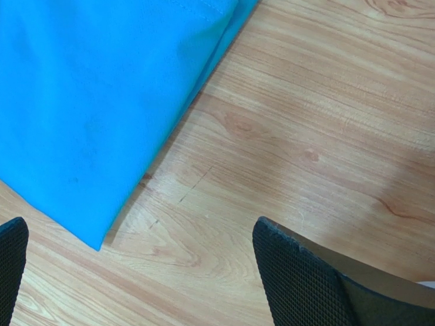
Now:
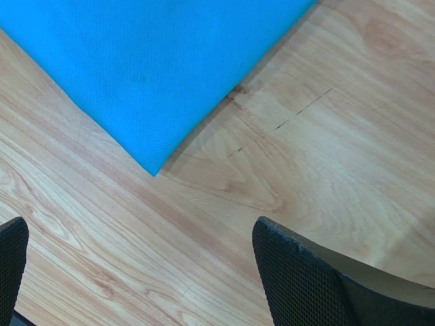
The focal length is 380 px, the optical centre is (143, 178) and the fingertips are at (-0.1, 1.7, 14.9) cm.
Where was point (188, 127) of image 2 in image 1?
[115, 209]
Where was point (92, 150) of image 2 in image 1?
[49, 238]
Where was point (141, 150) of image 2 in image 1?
[83, 231]
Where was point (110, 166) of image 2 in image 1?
[64, 248]
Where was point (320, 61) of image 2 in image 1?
[200, 148]
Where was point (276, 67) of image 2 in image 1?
[170, 156]
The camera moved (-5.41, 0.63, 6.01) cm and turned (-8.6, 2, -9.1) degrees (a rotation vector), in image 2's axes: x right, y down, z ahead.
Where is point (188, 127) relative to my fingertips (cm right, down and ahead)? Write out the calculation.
In image 1: (115, 209)
Lens distortion: small
Corrected for the turn = (115, 209) rotated by (8.6, -2, 9.1) degrees = (102, 146)
Shift in x = 102 - 188 = -86 px
Pixels from centre = 102 - 143 = -41 px
Depth = (focal length * move right - pixels from centre * move ahead) / shift = (380 * (-5.41) - (-41) * 6.01) / (-86) = (-2055.8 - (-246.41)) / (-86) = -1809.39 / (-86) = 21.0 cm
Right of the camera = (x - centre x) * depth / focal length = (188 - 143) * 21.0 / 380 = 2.5 cm
Down from the camera = (y - centre y) * depth / focal length = (127 - 178) * 21.0 / 380 = -2.8 cm
From the fingertips = (right, down, depth) - fingertips = (2.5, -2.8, 21.0) - (-0.1, 1.7, 14.9) = (2.6, -4.5, 6.1) cm
Between the fingers? no
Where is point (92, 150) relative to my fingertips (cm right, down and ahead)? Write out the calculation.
In image 1: (49, 238)
Lens distortion: small
Corrected for the turn = (49, 238) rotated by (8.6, -2, 9.1) degrees = (32, 164)
Shift in x = 32 - 92 = -60 px
Pixels from centre = 32 - 143 = -111 px
Depth = (focal length * move right - pixels from centre * move ahead) / shift = (380 * (-5.41) - (-111) * 6.01) / (-60) = (-2055.8 - (-667.11)) / (-60) = -1388.69 / (-60) = 23.1 cm
Right of the camera = (x - centre x) * depth / focal length = (92 - 143) * 23.1 / 380 = -3.1 cm
Down from the camera = (y - centre y) * depth / focal length = (150 - 178) * 23.1 / 380 = -1.7 cm
From the fingertips = (right, down, depth) - fingertips = (-3.1, -1.7, 23.1) - (-0.1, 1.7, 14.9) = (-3.0, -3.4, 8.2) cm
Between the fingers? no
